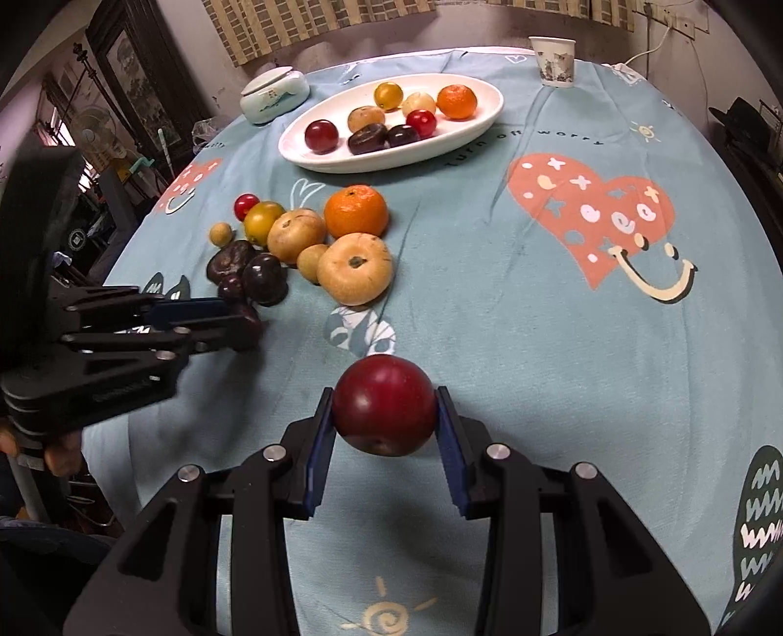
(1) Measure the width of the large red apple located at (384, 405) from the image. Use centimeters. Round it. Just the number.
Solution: 4
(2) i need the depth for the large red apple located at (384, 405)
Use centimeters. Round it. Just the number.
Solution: 10
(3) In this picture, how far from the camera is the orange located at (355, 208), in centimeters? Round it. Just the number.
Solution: 19
